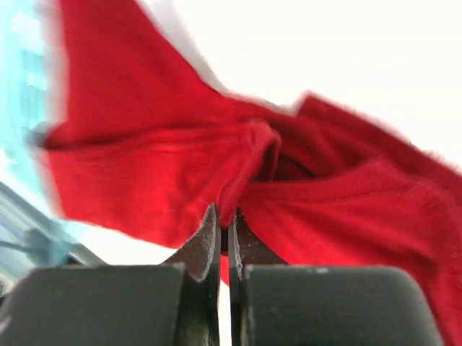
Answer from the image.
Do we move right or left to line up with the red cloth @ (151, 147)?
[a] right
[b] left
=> b
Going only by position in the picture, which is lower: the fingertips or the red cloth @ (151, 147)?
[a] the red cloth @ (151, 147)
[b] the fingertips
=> b
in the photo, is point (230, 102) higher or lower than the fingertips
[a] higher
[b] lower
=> a
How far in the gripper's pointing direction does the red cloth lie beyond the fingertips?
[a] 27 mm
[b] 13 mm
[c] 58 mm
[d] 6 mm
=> c
